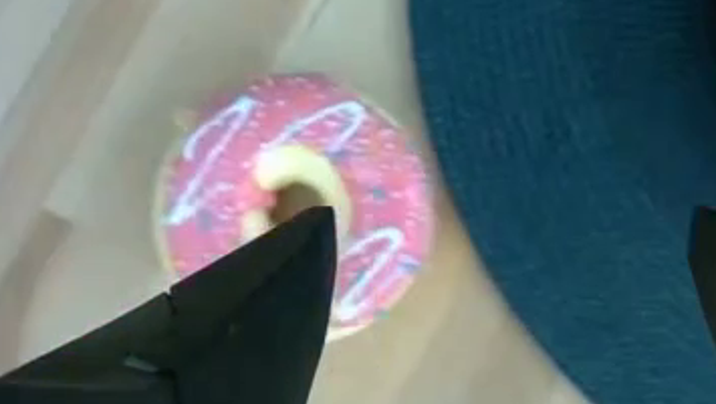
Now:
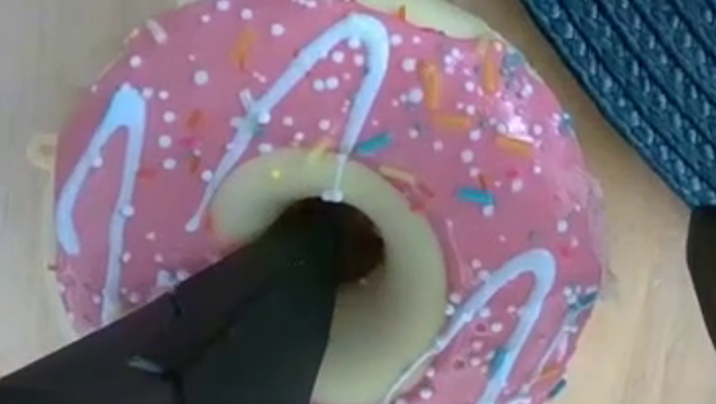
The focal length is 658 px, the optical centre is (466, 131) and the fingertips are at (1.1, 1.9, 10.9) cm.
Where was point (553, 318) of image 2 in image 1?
[392, 265]
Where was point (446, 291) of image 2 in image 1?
[349, 234]
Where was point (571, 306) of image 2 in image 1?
[403, 264]
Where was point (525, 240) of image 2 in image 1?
[390, 221]
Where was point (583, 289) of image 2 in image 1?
[413, 260]
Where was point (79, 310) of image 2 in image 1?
[177, 186]
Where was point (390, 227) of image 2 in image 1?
[336, 196]
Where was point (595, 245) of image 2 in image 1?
[425, 242]
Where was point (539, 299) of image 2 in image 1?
[388, 252]
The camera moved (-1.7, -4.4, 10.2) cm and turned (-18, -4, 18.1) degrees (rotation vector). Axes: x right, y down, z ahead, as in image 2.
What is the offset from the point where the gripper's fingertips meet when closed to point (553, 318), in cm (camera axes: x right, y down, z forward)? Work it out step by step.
Same point in image 1: (392, 265)
Lens distortion: small
Corrected for the turn = (392, 265) rotated by (18, 4, -18.1) degrees = (451, 68)
Parallax in y = 68 - 318 = -250 px
Pixels from centre = 68 - 131 = -63 px
Depth = (focal length * move down - pixels from centre * move ahead) / parallax = (658 * (-4.4) - (-63) * 10.2) / (-250) = (-2895.2 - (-642.6)) / (-250) = -2252.6 / (-250) = 9.0 cm
Right of the camera = (x - centre x) * depth / focal length = (553 - 466) * 9.0 / 658 = 1.2 cm
Down from the camera = (y - centre y) * depth / focal length = (318 - 131) * 9.0 / 658 = 2.6 cm
Offset = (right, down, depth) - fingertips = (1.2, 2.6, 9.0) - (1.1, 1.9, 10.9) = (0.1, 0.7, -1.9) cm
Would closing now pinch that exact spot? yes
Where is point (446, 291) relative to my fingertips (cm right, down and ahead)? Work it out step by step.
Same point in image 1: (349, 234)
Lens distortion: small
Corrected for the turn = (349, 234) rotated by (18, 4, -18.1) degrees = (401, 53)
Parallax in y = 53 - 291 = -238 px
Pixels from centre = 53 - 131 = -78 px
Depth = (focal length * move down - pixels from centre * move ahead) / parallax = (658 * (-4.4) - (-78) * 10.2) / (-238) = (-2895.2 - (-795.6)) / (-238) = -2099.6 / (-238) = 8.8 cm
Right of the camera = (x - centre x) * depth / focal length = (446 - 466) * 8.8 / 658 = -0.3 cm
Down from the camera = (y - centre y) * depth / focal length = (291 - 131) * 8.8 / 658 = 2.1 cm
Offset = (right, down, depth) - fingertips = (-0.3, 2.1, 8.8) - (1.1, 1.9, 10.9) = (-1.4, 0.2, -2.1) cm
Would closing now pinch that exact spot? yes
